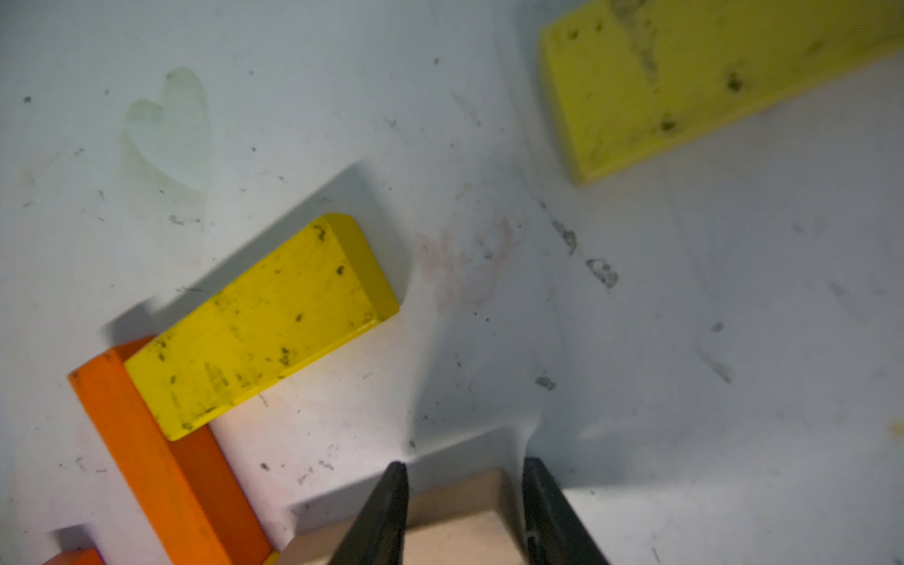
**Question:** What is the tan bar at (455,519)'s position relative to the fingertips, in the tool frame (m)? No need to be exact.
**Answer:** Left: 0.00 m, down: 0.00 m and back: 0.01 m.

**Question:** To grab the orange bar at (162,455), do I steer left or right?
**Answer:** Left.

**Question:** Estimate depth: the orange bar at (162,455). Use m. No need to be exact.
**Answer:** 0.11 m.

